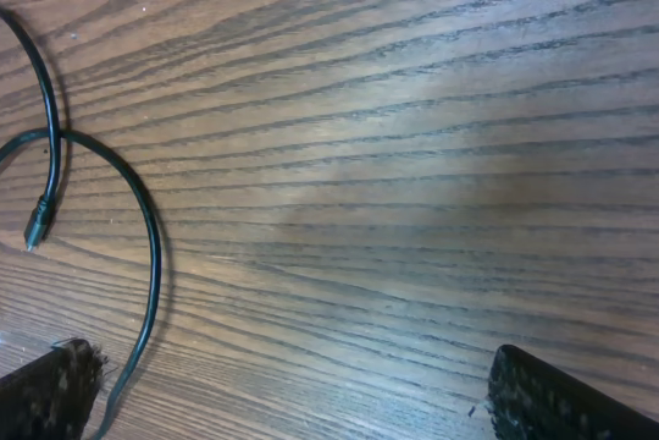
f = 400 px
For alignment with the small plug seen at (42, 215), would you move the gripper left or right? Left.
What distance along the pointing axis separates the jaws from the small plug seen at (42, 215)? About 12.4 cm.
